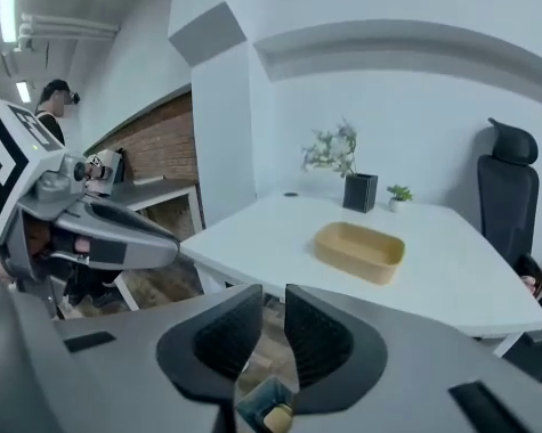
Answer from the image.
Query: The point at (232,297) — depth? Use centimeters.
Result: Roughly 9.5cm
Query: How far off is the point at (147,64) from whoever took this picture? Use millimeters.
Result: Roughly 927mm
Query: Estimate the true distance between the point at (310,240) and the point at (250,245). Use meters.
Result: Roughly 0.144m
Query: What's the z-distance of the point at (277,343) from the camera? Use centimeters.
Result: Roughly 86.6cm
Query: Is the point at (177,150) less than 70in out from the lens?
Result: Yep
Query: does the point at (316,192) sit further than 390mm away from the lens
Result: Yep
